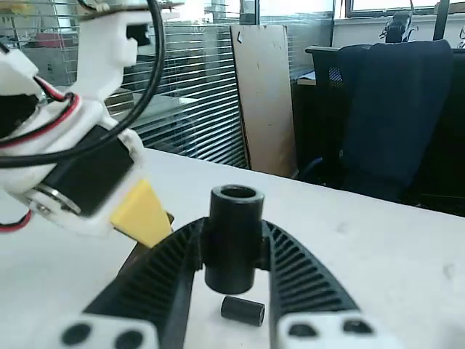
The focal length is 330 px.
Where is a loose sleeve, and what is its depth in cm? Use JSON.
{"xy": [241, 310], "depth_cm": 26.5}
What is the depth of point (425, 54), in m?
0.47
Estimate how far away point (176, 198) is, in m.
0.49
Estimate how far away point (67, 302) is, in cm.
29.9
